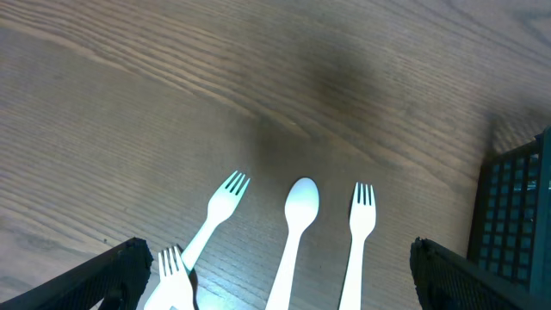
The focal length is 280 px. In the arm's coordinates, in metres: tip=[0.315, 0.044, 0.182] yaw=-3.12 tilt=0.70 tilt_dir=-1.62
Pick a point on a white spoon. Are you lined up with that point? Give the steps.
White spoon: at (303, 198)
Going straight down, the gripper lands at: (264, 233)
Offset right in the picture: about 0.038 m
Offset up in the picture: about 0.036 m
Picture right, in the arm's axes = (cos(yaw), sin(yaw)) = (cos(-3.12), sin(-3.12)) = (-1.000, -0.022)
Picture up, in the arm's axes = (-sin(yaw), cos(yaw)) = (0.022, -1.000)
Move = offset right * picture right + offset up * picture up = 0.038 * (-1.000, -0.022) + 0.036 * (0.022, -1.000) = (-0.037, -0.037) m
Target = tip + move = (0.315, 0.044) + (-0.037, -0.037) = (0.278, 0.007) m
Length of the move = sqrt((-0.037)^2 + (-0.037)^2) = 0.052 m
Lined up (within 0.02 m)? 0.052 >= 0.02, so no
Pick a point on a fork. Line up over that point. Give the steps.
Fork: at (228, 194)
Going straight down, the gripper lands at: (264, 233)
Offset right in the picture: about -0.037 m
Offset up in the picture: about 0.039 m
Picture right, in the arm's axes = (cos(yaw), sin(yaw)) = (cos(-3.12), sin(-3.12)) = (-1.000, -0.022)
Picture up, in the arm's axes = (-sin(yaw), cos(yaw)) = (0.022, -1.000)
Move = offset right * picture right + offset up * picture up = -0.037 * (-1.000, -0.022) + 0.039 * (0.022, -1.000) = (0.038, -0.038) m
Target = tip + move = (0.315, 0.044) + (0.038, -0.038) = (0.353, 0.006) m
Length of the move = sqrt(0.038^2 + (-0.038)^2) = 0.054 m
Lined up already (within 0.02 m)? 0.054 >= 0.02, so no
